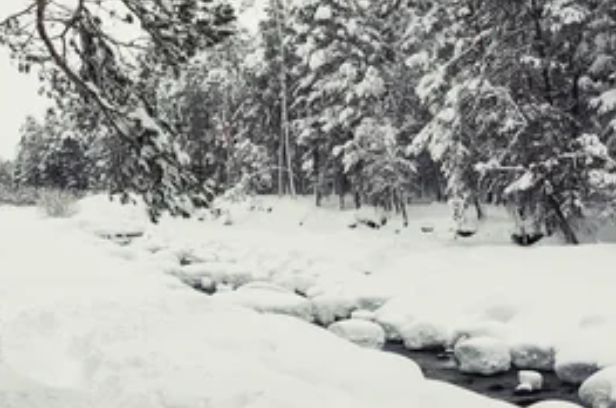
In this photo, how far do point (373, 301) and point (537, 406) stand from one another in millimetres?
7769

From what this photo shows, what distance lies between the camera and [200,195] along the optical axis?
607 cm

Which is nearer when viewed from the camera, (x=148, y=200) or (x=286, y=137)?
(x=148, y=200)

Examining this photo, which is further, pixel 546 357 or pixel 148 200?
pixel 546 357

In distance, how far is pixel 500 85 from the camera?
67.5ft

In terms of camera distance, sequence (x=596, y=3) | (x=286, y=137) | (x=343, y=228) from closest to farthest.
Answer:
(x=596, y=3), (x=343, y=228), (x=286, y=137)

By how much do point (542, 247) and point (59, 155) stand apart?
46227mm

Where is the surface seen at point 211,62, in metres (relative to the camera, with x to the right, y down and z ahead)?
(-5.76, -8.46, 42.78)

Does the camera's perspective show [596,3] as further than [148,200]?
Yes

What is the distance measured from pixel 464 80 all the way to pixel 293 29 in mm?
16261

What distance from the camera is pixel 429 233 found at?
2764 cm

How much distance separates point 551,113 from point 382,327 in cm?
865

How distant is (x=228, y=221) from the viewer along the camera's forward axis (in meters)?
33.8

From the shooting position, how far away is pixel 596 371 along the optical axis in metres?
11.1

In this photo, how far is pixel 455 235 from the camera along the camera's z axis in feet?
80.8

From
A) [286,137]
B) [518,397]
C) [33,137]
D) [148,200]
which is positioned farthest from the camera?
[33,137]

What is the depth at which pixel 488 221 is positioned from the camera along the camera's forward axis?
1088 inches

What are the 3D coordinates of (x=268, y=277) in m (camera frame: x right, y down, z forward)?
(-1.13, 1.94, 19.95)

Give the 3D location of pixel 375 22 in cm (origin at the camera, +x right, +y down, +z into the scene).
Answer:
(273, -757, 3061)

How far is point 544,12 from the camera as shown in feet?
65.5

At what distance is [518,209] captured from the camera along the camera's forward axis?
20.9 metres

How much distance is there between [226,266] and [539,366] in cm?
1157

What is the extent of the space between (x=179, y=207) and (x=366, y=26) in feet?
80.7
